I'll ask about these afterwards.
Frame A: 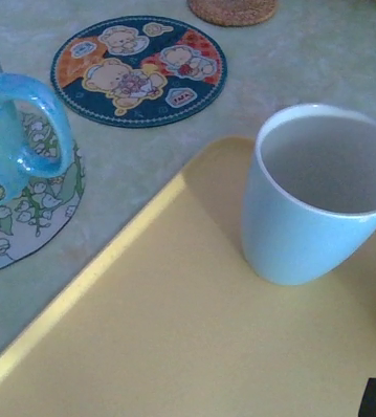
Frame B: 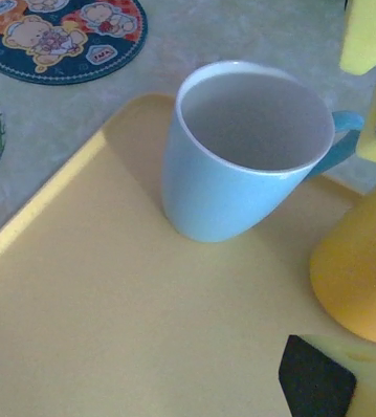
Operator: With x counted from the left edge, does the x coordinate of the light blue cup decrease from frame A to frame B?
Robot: yes
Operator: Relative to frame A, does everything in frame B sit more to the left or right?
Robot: left
